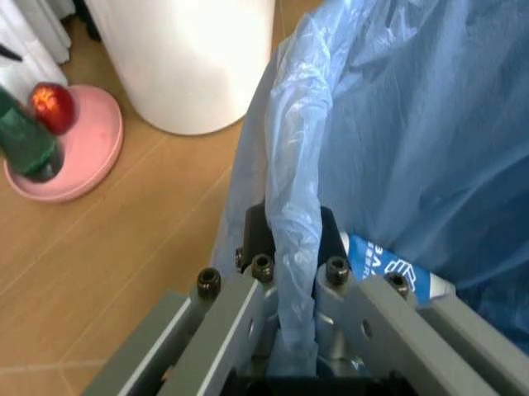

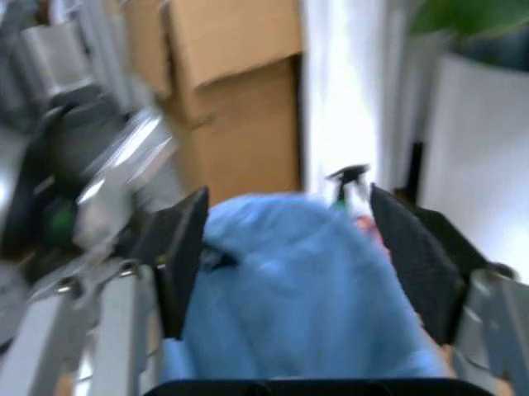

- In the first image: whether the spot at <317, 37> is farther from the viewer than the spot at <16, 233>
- no
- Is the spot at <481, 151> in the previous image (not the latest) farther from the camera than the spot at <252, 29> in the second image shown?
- no
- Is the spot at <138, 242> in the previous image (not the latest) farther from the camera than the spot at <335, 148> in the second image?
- no
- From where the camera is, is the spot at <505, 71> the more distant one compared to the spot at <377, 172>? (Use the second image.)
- no
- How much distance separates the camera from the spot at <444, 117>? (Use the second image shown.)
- 0.490 m
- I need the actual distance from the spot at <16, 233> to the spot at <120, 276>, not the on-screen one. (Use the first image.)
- 0.208 m
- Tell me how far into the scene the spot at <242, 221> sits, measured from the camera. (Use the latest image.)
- 0.315 m
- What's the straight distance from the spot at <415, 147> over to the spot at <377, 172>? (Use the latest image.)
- 0.335 m
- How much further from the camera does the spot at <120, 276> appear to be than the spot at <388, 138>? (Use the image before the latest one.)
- 0.264 m
